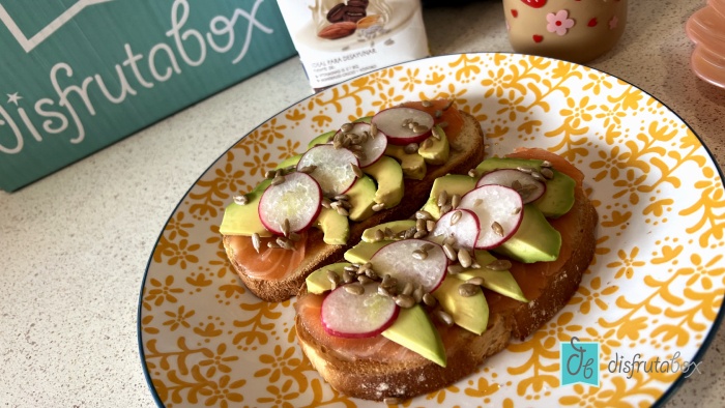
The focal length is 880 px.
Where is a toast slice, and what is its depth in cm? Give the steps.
Position in the image: (459, 339)
Edges: (339, 390), (593, 252)
Apparent span = √((593 − 339)² + (390 − 252)²) = 289 px
Physical span ≈ 12.0 cm
Distance = focal length × physical span / apparent span = 880 × 12.0 / 289 = 36.5 cm
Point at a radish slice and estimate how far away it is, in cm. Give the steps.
Position in the image: (357, 312)
Edges: (320, 315), (399, 310)
Apparent span = √((399 − 320)² + (315 − 310)²) = 79 px
Physical span ≈ 3.2 cm
Distance = focal length × physical span / apparent span = 880 × 3.2 / 79 = 35.6 cm
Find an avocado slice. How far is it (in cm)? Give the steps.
Position in the image: (553, 185)
Edges: (487, 158), (573, 203)
Apparent span = √((573 − 487)² + (203 − 158)²) = 97 px
Physical span ≈ 4.2 cm
Distance = focal length × physical span / apparent span = 880 × 4.2 / 97 = 38.1 cm
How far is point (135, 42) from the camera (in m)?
0.505
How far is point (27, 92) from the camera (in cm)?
49.6
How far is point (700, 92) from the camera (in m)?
0.427
